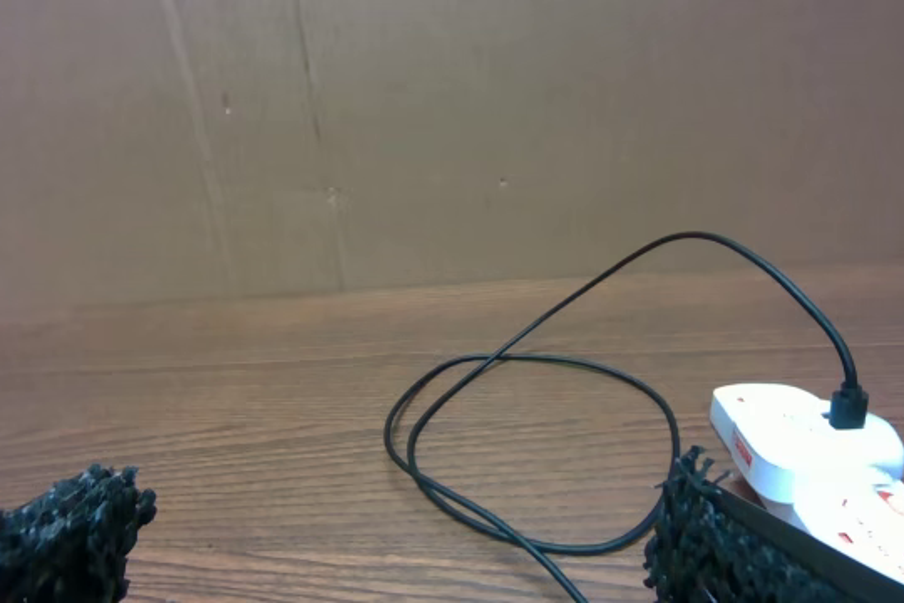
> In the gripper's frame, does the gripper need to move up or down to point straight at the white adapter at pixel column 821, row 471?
Down
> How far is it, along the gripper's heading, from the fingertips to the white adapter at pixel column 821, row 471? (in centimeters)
13.5 cm
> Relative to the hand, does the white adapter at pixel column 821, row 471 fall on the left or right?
Right
